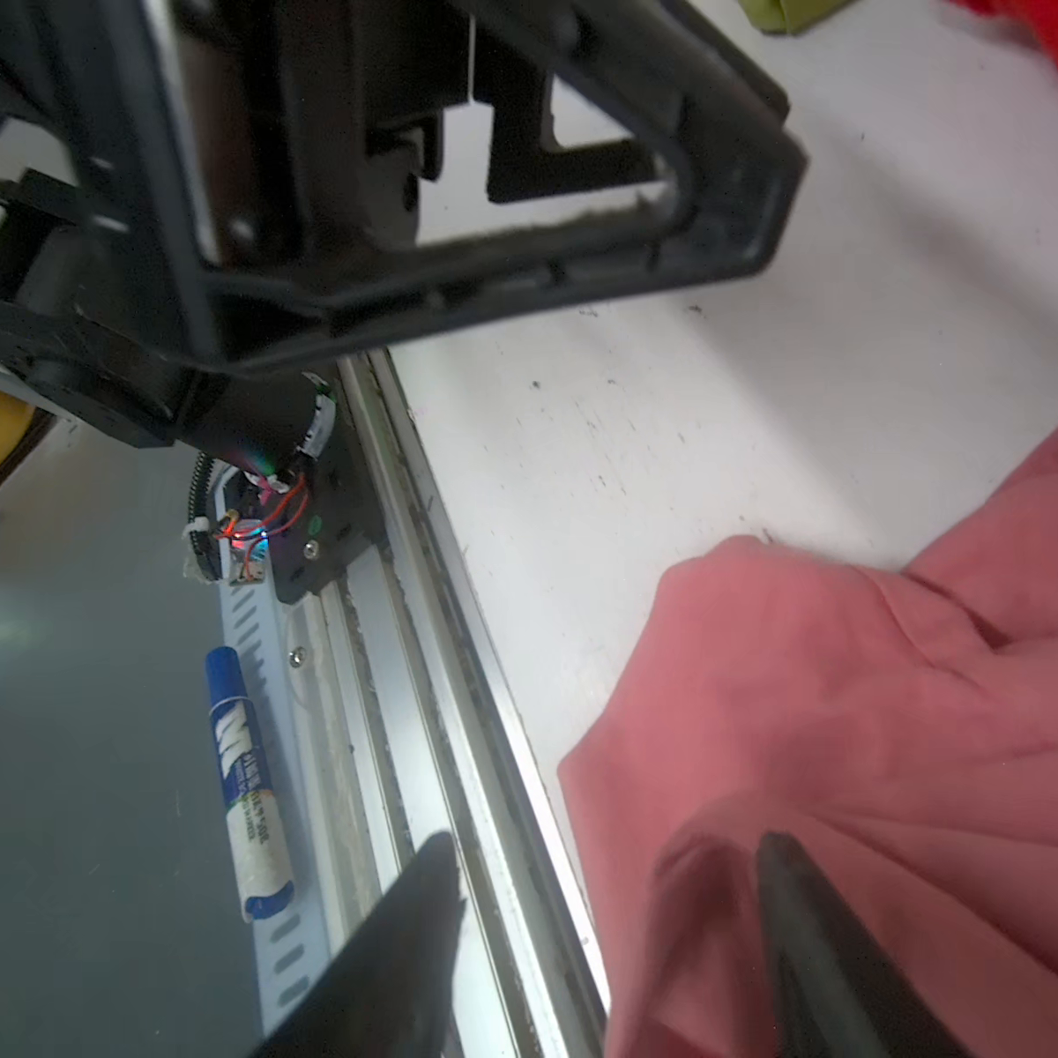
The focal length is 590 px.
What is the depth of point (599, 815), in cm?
19.1
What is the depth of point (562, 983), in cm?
19.6
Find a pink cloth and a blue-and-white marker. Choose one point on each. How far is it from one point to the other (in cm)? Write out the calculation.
Pink cloth: at (1027, 733), depth: about 14.0 cm
Blue-and-white marker: at (247, 778), depth: about 26.7 cm
Offset in the image plane: about 26.6 cm
Depth offset = 26.7 - 14.0 = 12.7 cm
Straight-line distance = sqrt(offset in the image plane^2 + depth offset^2) = sqrt(26.6^2 + 12.7^2) = 29.5 cm
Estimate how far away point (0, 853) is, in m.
0.374
